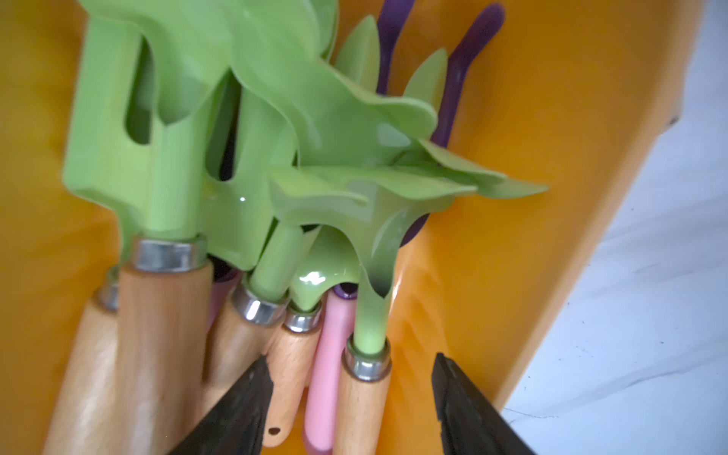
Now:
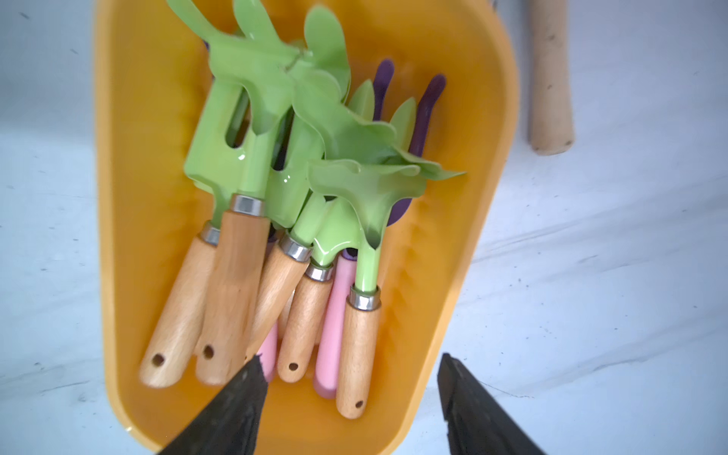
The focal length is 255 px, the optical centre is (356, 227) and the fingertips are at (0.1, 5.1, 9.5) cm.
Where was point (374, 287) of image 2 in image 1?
[382, 346]
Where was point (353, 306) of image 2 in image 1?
[352, 373]
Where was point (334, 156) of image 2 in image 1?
[315, 155]
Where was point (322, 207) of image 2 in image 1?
[297, 241]
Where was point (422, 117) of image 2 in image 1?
[453, 82]
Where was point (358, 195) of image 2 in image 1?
[354, 220]
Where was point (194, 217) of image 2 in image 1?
[102, 247]
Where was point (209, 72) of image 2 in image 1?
[77, 5]
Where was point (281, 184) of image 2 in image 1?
[233, 203]
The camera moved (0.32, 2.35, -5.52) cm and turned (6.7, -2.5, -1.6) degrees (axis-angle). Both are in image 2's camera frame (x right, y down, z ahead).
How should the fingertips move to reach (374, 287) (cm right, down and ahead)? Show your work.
In image 1: (382, 346)
Lens distortion: small
Corrected for the turn = (382, 346) rotated by (-6.7, 2.5, 1.6) degrees = (391, 386)
Parallax in y = 386 − 287 = 99 px
Pixels from centre = 386 − 227 = 159 px
Depth = (focal length × move down − pixels from centre × move ahead) ÷ parallax = (255 × 2.35 − 159 × (-5.52)) ÷ 99 = (599.25 − (-877.68)) ÷ 99 = 1476.93 ÷ 99 = 14.9 cm
Right of the camera ≈ 1.1 cm
Down from the camera ≈ 3.3 cm
Offset = (right, down, depth) − fingertips = (1.1, 3.3, 14.9) − (0.1, 5.1, 9.5) = (1.0, -1.8, 5.4) cm
Between the fingers? no
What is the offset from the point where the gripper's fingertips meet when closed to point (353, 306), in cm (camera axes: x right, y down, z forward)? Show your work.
In image 1: (352, 373)
Lens distortion: small
Corrected for the turn = (352, 373) rotated by (-6.7, 2.5, 1.6) degrees = (358, 416)
Parallax in y = 416 − 306 = 110 px
Pixels from centre = 416 − 227 = 189 px
Depth = (focal length × move down − pixels from centre × move ahead) ÷ parallax = (255 × 2.35 − 189 × (-5.52)) ÷ 110 = (599.25 − (-1043.28)) ÷ 110 = 1642.53 ÷ 110 = 14.9 cm
Right of the camera ≈ -0.1 cm
Down from the camera ≈ 4.3 cm
Offset = (right, down, depth) − fingertips = (-0.1, 4.3, 14.9) − (0.1, 5.1, 9.5) = (-0.2, -0.8, 5.4) cm
Between the fingers? no
